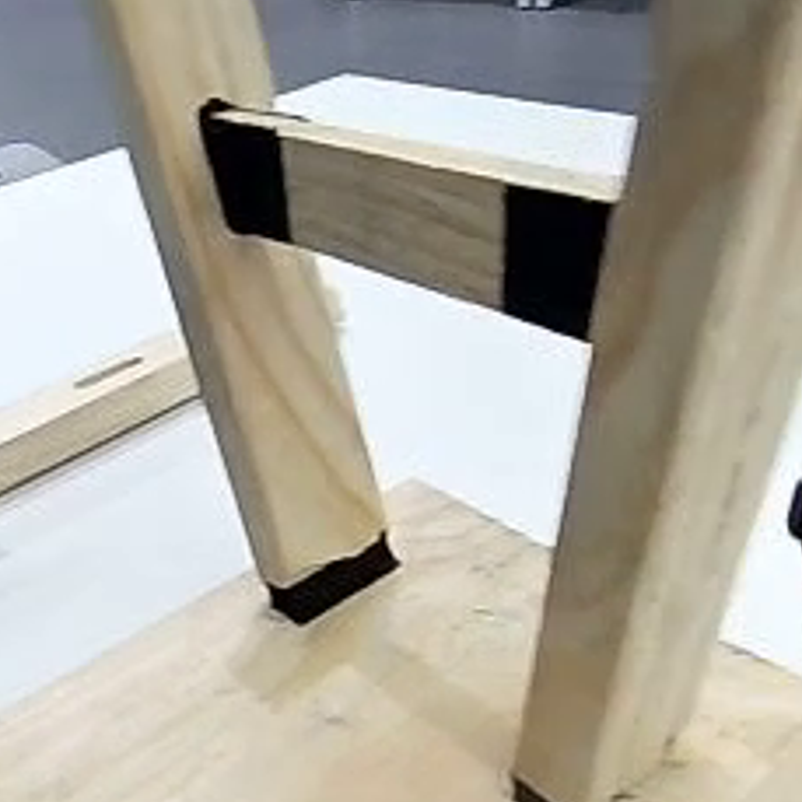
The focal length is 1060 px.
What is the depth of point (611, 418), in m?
0.16
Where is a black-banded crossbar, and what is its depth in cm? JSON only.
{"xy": [502, 236], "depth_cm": 17.7}
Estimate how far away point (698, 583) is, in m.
0.17
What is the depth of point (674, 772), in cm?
20.8
